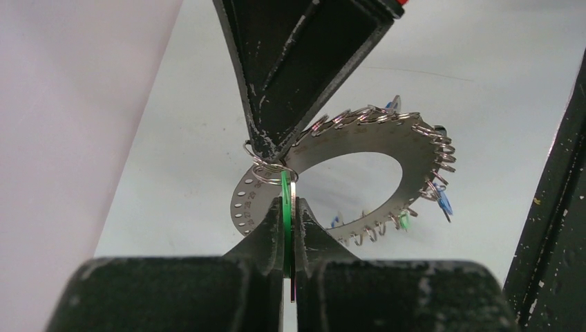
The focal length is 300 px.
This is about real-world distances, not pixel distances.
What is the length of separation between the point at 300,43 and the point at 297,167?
0.072 metres

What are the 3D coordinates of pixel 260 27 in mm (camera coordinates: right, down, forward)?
(-13, -53, 113)

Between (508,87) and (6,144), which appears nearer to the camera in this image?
(508,87)

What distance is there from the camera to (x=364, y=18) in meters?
0.095

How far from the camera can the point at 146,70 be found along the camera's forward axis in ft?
2.106

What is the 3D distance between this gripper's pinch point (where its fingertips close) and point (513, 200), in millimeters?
300

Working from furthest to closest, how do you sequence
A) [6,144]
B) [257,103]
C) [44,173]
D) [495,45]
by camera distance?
1. [44,173]
2. [6,144]
3. [495,45]
4. [257,103]

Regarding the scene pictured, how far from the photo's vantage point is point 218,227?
0.505 meters

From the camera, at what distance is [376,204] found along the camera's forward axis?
1.282ft

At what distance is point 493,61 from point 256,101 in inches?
14.05

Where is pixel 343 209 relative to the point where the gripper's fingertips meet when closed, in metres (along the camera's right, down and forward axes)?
(0.068, 0.040, 0.260)

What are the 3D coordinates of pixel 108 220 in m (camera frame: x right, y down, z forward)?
(-0.409, 0.118, 0.648)

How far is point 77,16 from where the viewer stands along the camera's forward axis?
1.692 feet

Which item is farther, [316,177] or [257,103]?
[316,177]

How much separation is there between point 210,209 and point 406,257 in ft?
1.072

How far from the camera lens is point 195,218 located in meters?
0.533

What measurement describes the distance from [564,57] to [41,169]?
80.0 cm

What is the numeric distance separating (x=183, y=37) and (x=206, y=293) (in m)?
0.706

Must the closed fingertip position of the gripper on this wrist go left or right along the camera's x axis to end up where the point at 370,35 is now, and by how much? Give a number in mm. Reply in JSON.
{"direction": "right", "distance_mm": 26}

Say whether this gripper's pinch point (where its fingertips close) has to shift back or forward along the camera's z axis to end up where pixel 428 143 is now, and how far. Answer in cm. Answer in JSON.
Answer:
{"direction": "forward", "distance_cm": 2.2}

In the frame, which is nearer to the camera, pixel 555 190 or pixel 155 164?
pixel 555 190

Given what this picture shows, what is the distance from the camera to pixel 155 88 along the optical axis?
0.648 metres

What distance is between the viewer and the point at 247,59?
0.395 ft

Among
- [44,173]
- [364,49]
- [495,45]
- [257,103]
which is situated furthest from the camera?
[44,173]

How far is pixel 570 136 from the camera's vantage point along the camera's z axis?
31.2cm

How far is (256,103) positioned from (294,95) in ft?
0.060

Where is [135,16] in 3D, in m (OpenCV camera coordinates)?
(-0.321, -0.300, 0.591)
